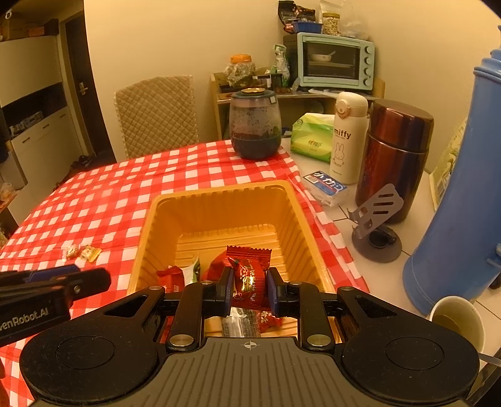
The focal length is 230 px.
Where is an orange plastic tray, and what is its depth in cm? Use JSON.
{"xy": [219, 191], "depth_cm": 34.8}
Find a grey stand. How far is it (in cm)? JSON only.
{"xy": [375, 213], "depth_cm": 29.7}
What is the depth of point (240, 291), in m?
0.13
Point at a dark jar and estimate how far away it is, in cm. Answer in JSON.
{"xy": [255, 125], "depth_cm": 49.4}
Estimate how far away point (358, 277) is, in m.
0.28
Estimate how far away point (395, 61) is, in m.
0.79
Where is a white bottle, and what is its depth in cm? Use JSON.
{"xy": [348, 137], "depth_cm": 39.7}
